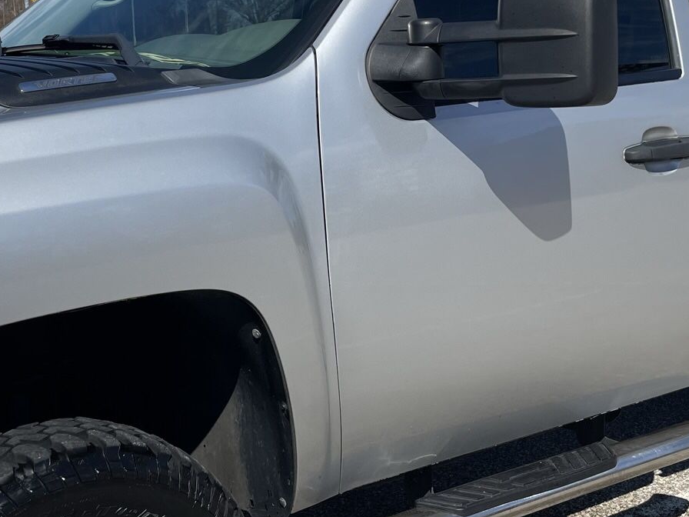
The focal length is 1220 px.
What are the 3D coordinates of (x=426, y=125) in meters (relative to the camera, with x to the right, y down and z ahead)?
(0.18, -0.30, 2.74)

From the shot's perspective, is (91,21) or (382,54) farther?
(91,21)

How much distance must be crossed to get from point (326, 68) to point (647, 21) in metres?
1.21

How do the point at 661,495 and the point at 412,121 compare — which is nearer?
the point at 412,121

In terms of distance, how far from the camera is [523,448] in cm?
465

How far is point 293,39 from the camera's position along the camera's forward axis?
2710 mm

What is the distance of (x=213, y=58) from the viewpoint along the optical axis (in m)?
2.86

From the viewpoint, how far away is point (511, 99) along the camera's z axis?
2.53 metres

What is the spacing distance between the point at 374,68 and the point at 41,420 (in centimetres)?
108

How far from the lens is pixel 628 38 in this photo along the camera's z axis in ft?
11.0

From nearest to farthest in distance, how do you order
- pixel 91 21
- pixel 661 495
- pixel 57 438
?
1. pixel 57 438
2. pixel 91 21
3. pixel 661 495

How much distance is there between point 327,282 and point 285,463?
416mm

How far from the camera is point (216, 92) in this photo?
8.22 feet

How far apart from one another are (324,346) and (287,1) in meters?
0.85

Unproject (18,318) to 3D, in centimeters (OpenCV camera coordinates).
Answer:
(-59, 11, 222)

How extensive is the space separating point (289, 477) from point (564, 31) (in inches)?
44.0

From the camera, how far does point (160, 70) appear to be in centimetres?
275

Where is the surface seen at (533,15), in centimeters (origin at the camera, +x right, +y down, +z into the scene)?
(39, -50, 248)

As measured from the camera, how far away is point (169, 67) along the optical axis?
282 centimetres

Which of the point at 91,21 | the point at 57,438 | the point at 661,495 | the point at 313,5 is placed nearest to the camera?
the point at 57,438

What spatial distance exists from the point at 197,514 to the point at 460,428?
789mm

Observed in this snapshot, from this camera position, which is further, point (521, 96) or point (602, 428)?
point (602, 428)

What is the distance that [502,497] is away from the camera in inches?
118
